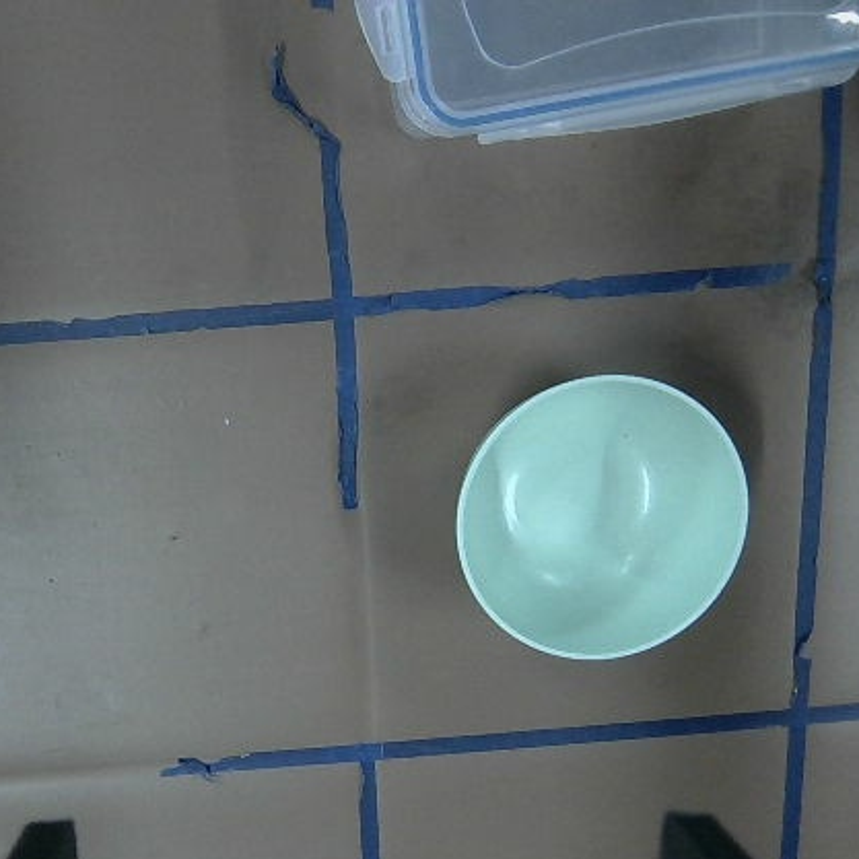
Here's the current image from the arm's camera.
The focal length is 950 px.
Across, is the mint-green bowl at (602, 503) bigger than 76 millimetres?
yes
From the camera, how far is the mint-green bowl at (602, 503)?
~49.0 centimetres
